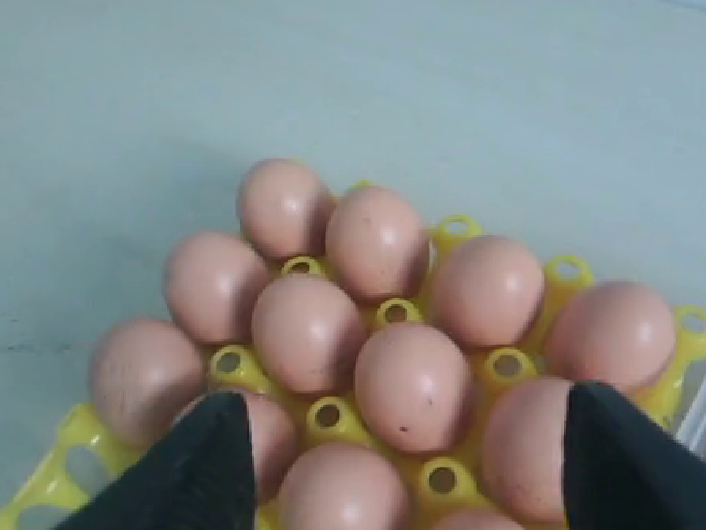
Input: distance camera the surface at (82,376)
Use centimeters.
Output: 38.0 cm
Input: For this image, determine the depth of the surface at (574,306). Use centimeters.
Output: 27.0 cm
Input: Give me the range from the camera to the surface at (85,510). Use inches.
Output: 3.4 in
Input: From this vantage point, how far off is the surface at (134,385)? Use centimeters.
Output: 28.8 cm
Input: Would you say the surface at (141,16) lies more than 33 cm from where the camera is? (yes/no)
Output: Yes
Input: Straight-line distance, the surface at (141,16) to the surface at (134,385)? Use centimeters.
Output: 32.7 cm
